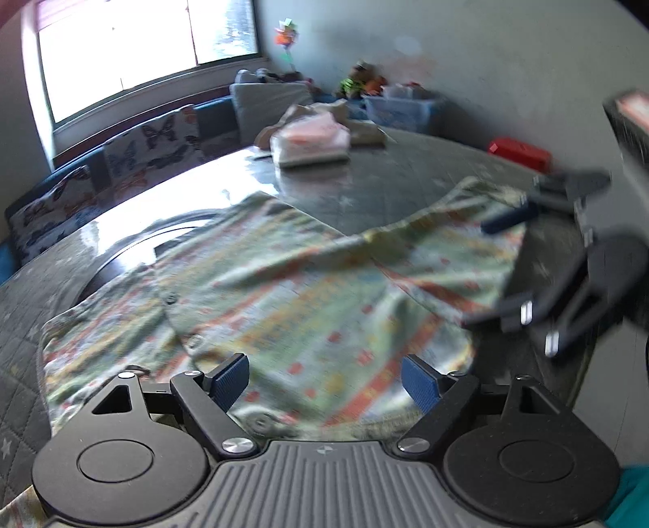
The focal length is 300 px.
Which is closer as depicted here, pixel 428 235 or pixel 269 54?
pixel 428 235

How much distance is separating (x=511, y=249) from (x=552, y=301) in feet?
0.505

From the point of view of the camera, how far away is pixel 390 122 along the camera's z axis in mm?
1536

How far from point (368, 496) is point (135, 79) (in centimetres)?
296.2

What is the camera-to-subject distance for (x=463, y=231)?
0.286m

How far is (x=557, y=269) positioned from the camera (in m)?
0.234

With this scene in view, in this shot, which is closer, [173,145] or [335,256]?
[335,256]

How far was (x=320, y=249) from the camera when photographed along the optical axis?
26.7cm

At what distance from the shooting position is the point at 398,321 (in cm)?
20.4

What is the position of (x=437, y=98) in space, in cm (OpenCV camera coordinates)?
(66.0, -111.0, 145.4)

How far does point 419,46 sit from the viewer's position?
1330 millimetres

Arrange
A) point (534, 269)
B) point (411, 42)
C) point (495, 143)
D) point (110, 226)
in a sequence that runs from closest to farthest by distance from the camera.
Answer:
point (534, 269) → point (110, 226) → point (495, 143) → point (411, 42)

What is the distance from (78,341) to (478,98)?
187.5 centimetres

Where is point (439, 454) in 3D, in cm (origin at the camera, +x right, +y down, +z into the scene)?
(2.7, 4.1, 6.0)

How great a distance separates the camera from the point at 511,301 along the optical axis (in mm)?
148

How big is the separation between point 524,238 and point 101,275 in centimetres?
50.3

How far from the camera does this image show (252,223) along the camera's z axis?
33.8 cm
